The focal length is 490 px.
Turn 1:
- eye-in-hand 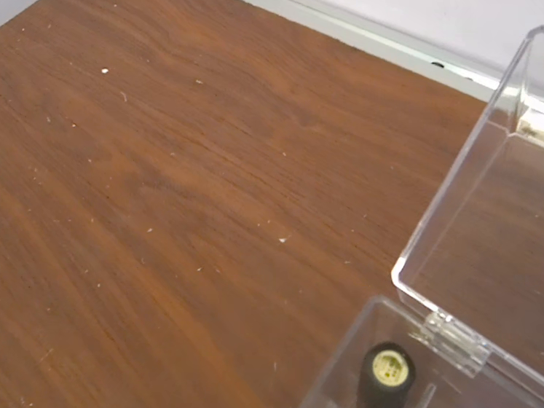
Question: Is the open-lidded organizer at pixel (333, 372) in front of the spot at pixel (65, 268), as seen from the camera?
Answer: yes

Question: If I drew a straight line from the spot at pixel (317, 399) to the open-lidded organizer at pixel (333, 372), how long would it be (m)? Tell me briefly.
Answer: I get 0.017 metres.

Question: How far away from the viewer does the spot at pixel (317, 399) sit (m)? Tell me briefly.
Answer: That's 0.268 metres.

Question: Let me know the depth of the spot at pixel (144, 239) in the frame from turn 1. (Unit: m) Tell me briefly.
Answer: It's 0.338 metres away.

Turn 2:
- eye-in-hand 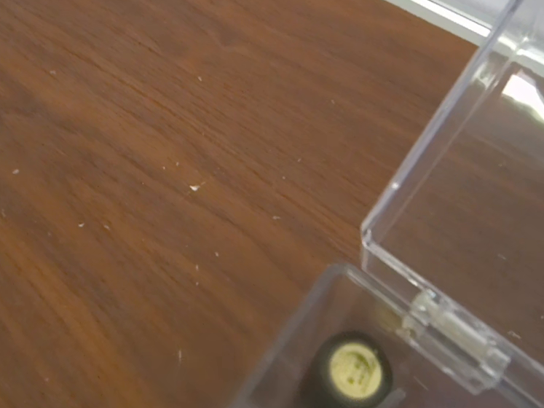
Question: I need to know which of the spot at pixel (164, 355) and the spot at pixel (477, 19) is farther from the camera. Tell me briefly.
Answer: The spot at pixel (477, 19).

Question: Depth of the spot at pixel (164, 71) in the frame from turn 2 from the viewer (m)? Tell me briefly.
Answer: The depth is 0.295 metres.

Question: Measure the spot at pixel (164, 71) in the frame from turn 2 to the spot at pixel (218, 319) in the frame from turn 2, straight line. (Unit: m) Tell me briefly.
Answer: Just about 0.151 metres.

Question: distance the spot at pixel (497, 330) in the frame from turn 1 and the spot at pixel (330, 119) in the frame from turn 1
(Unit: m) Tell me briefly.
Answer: Roughly 0.184 metres.

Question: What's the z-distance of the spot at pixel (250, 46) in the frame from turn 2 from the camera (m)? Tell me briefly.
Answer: It's about 0.313 metres away.

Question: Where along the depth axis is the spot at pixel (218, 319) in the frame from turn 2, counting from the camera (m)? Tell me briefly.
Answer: It's about 0.219 metres away.

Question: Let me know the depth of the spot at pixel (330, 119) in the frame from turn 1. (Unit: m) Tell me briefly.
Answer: Looks like 0.392 metres.

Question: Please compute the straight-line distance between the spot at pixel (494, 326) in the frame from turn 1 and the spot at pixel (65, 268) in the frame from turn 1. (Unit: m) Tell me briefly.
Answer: I'd say 0.271 metres.

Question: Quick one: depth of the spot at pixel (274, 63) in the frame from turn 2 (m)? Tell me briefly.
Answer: Looks like 0.306 metres.

